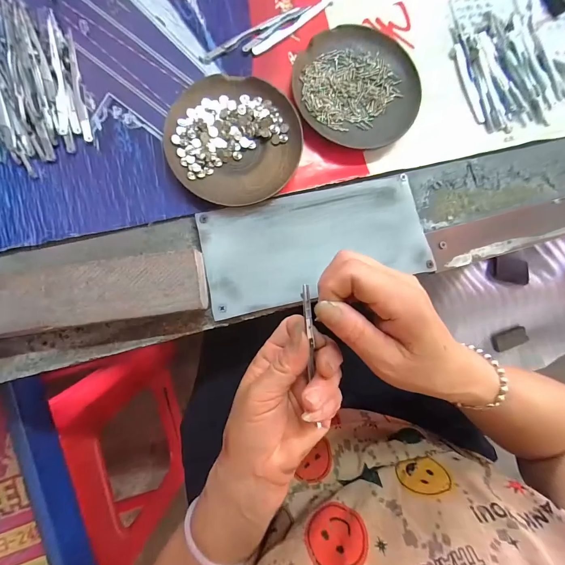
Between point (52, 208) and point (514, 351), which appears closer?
point (52, 208)

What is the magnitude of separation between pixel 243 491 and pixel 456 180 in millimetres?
329

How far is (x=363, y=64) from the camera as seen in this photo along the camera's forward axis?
29.0 cm

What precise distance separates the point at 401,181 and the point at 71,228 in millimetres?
293

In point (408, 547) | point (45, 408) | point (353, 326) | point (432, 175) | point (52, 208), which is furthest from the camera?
point (45, 408)

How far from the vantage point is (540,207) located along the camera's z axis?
31.2 centimetres

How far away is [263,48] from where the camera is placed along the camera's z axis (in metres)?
0.285

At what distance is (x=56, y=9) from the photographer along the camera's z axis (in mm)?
274

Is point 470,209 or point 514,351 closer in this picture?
point 470,209

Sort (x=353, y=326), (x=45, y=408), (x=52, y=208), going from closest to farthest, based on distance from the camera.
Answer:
(x=353, y=326) → (x=52, y=208) → (x=45, y=408)

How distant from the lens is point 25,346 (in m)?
0.250

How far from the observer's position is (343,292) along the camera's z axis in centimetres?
19.3

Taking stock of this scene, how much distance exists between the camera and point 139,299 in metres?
0.230

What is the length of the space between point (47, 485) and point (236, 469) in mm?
288

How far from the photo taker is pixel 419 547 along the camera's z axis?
0.698 feet

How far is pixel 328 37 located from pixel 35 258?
32.9cm

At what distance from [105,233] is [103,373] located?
0.446 m

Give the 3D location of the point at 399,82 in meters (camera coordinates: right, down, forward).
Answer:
(0.111, -0.188, 0.288)

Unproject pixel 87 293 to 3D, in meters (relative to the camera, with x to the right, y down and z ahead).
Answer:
(-0.146, 0.008, 0.229)

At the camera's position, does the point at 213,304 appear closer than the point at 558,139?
Yes

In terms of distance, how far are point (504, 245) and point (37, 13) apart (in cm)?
47.3

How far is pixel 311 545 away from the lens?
0.223 m

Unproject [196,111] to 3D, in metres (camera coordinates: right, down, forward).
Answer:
(-0.075, -0.148, 0.265)
